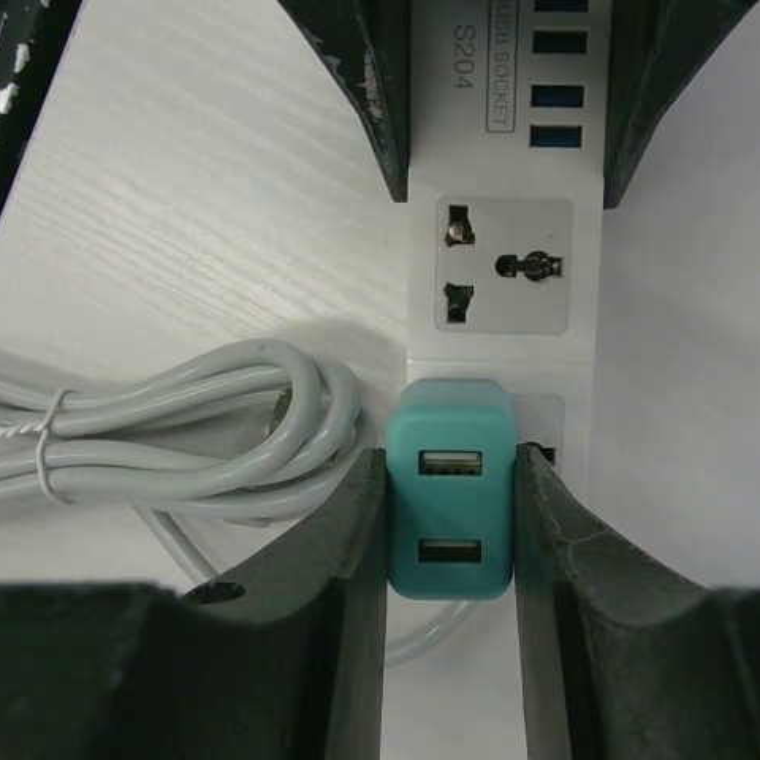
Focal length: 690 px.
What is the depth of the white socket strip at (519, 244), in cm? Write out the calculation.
Real span: about 4.7 cm
Edge pixels: (410, 240), (599, 248)
Span in the image = sqrt((599 - 410)^2 + (248 - 240)^2) = 189 px
Depth = focal length * real span / span in the image = 690 * 4.7 / 189 = 17.2 cm
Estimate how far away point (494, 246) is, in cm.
16.9
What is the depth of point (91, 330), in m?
0.209
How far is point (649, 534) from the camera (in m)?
0.216
